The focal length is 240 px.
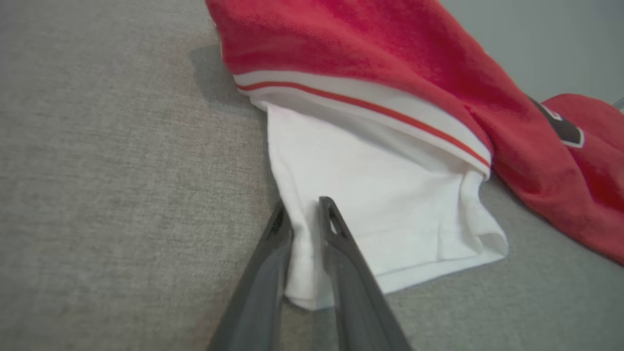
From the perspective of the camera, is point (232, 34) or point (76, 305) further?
point (232, 34)

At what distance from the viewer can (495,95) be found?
0.132m

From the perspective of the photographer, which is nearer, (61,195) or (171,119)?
(61,195)

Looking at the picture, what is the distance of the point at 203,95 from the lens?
11.7 centimetres

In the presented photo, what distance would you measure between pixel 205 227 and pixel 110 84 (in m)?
0.081

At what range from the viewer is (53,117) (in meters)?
0.087

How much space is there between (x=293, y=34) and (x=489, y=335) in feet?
0.486

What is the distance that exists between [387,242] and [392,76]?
0.073m

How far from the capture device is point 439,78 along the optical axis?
13.1 cm

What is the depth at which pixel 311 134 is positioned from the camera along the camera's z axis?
11.9 centimetres

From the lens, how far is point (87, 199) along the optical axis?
7.6 cm

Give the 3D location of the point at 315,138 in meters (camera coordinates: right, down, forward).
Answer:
(0.003, -0.016, 0.118)

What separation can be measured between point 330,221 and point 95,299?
0.236ft

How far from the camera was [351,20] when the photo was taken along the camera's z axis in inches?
4.31

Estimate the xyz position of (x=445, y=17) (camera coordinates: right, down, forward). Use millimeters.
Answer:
(67, -75, 114)

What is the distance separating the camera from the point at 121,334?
0.062 metres

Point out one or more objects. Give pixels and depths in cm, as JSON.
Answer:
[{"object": "white sleeve", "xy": [380, 194], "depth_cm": 11.4}]

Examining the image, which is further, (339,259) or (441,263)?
(441,263)
